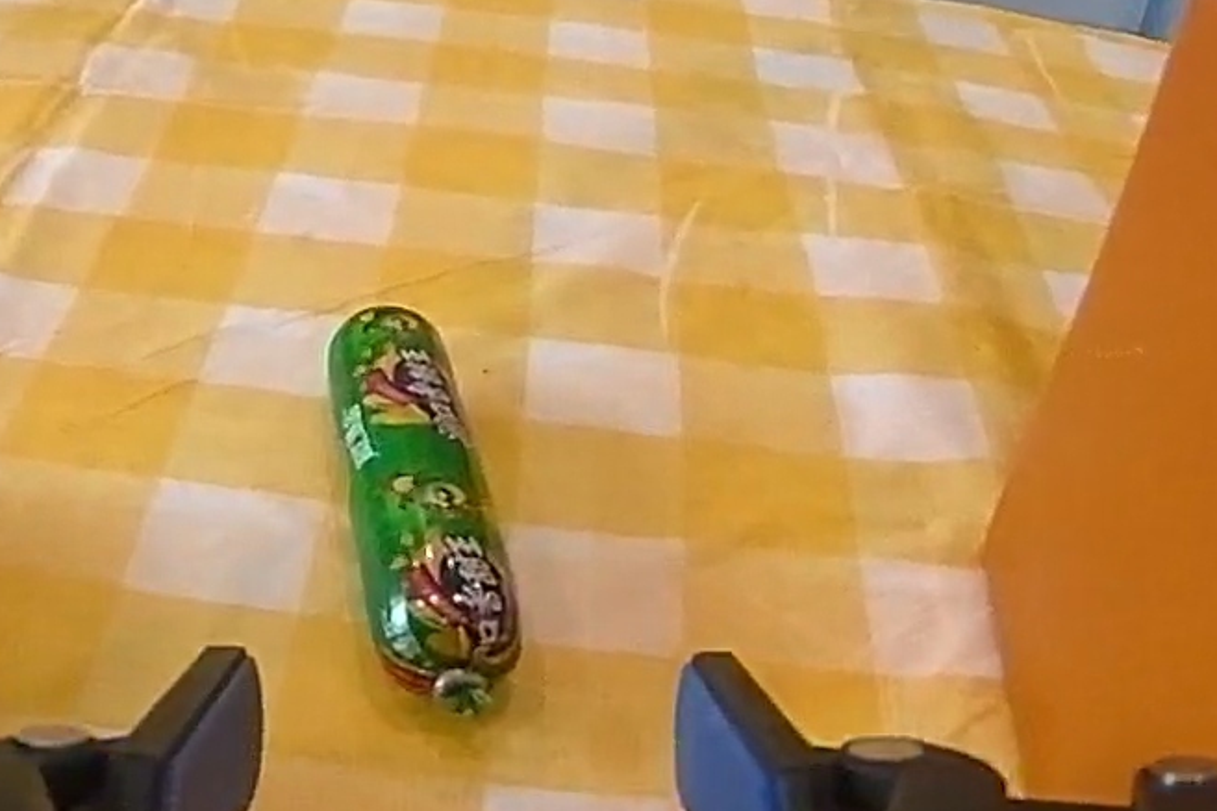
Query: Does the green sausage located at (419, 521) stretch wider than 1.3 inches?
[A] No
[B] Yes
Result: A
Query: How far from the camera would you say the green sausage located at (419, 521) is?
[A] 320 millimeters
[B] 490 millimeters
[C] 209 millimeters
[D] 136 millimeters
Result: C
